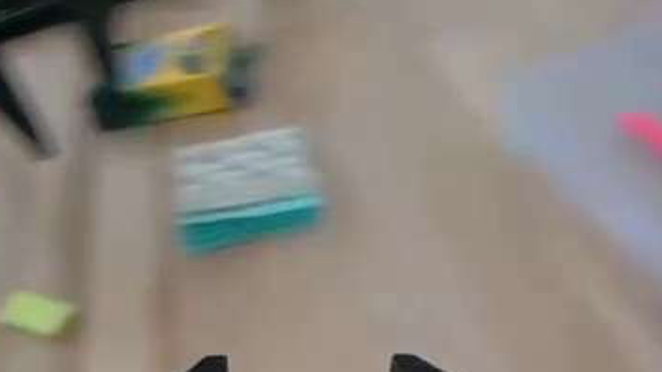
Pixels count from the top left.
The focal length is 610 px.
### Which side border of the image, left or right, has more space between it and the tiny yellow block at (34, 314)?
Options: right | left
right

### Suppose a robot drags the yellow-green crayon box at (177, 64) a little to the left. Relative to the image, is that away from the centre or toward the centre?
Options: away from the centre | toward the centre
away from the centre

